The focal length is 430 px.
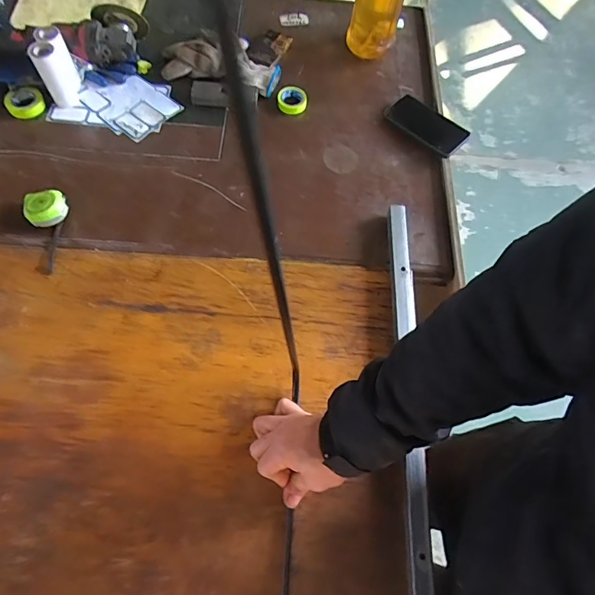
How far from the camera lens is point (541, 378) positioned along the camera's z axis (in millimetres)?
319

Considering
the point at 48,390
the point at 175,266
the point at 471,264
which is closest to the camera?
the point at 48,390

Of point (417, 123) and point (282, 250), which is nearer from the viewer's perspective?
point (282, 250)

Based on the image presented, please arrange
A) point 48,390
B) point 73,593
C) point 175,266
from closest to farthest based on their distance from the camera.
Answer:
point 73,593
point 48,390
point 175,266

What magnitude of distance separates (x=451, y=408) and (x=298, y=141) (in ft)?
1.914

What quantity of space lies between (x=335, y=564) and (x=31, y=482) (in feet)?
1.311

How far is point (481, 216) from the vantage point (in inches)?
65.11

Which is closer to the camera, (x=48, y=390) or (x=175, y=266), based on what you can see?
(x=48, y=390)

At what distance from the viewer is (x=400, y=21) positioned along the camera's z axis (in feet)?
3.112

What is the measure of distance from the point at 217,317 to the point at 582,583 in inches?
21.08

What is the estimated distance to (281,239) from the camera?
70.2 centimetres

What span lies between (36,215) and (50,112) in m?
0.270

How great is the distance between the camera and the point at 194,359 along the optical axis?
628 millimetres

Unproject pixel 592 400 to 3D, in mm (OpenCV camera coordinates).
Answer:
(156, 54, 228)

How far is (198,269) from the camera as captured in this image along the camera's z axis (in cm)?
68.7

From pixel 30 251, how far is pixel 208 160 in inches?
12.94

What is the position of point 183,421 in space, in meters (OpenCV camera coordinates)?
(-0.157, 0.171, 0.595)

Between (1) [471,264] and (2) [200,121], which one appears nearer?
(2) [200,121]

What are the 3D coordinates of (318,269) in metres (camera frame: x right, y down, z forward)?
(0.034, -0.045, 0.692)

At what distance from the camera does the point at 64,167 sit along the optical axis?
2.501ft

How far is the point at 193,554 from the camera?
52.9cm

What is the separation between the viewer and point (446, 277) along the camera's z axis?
28.80 inches

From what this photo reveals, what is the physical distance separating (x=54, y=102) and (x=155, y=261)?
425 mm
